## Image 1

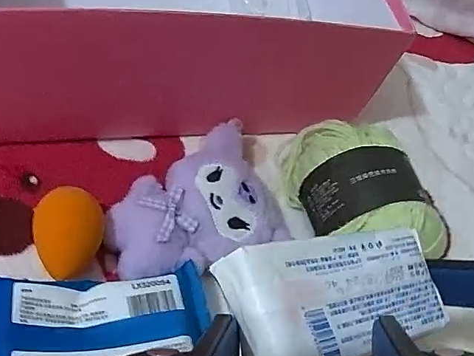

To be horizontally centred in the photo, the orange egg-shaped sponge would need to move right.
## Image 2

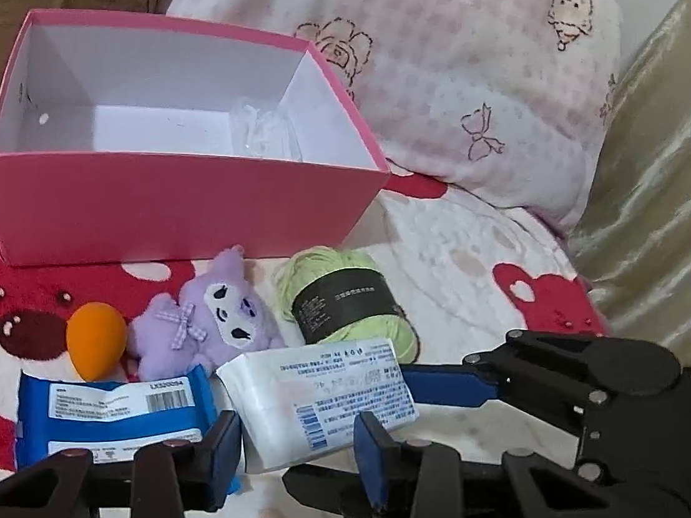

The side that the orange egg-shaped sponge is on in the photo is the left.
